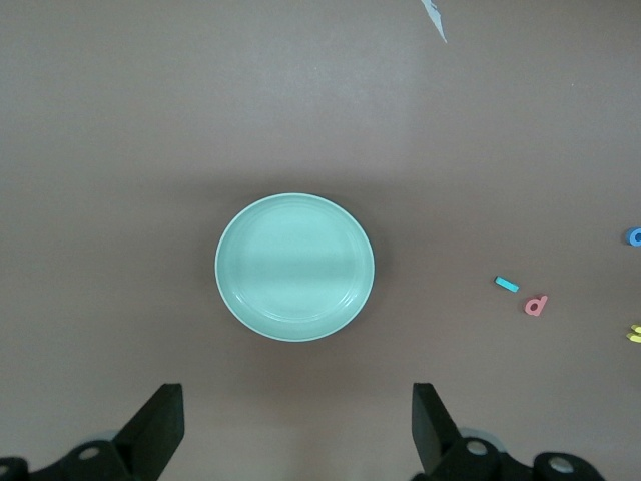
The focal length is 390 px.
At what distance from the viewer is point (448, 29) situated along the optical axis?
0.439 metres

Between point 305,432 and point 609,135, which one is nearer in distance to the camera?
point 609,135

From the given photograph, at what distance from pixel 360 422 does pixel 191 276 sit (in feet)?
1.089

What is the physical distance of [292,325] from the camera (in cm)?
52.4

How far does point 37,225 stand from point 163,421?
0.478 metres

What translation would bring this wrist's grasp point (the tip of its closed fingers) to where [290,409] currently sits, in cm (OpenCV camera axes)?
(-3.8, 18.2, 41.2)

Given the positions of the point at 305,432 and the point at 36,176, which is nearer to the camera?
the point at 36,176

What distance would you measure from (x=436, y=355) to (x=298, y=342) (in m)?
0.198

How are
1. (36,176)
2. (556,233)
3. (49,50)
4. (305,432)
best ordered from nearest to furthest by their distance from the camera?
1. (49,50)
2. (36,176)
3. (556,233)
4. (305,432)

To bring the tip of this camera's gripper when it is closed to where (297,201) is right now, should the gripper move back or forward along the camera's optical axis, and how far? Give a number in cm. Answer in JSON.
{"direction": "forward", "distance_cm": 31.8}

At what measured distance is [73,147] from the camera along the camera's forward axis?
462 millimetres

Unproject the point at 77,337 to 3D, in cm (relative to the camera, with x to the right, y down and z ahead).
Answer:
(-34.0, 12.8, 53.2)

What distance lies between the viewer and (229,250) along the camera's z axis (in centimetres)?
49.0

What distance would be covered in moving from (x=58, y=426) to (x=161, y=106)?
0.492 metres

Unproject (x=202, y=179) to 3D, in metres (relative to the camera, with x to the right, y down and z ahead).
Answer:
(-0.149, -0.080, 0.478)

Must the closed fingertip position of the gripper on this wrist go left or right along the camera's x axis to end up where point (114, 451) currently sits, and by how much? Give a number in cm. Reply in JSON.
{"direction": "left", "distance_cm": 4.6}

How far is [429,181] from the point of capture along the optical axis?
1.596 feet

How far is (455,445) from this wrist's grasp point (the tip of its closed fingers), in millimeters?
72

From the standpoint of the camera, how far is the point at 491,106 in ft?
1.520

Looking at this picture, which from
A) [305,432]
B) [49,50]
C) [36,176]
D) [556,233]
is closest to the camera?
[49,50]

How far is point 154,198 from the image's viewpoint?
48.2 centimetres

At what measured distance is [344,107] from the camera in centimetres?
45.9

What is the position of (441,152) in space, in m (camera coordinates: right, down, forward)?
(0.145, -0.113, 0.477)

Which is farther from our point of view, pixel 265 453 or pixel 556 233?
pixel 265 453

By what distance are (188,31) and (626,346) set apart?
0.721 m

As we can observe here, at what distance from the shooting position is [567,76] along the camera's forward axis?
45.6cm

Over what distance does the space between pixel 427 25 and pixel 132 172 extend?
388 millimetres
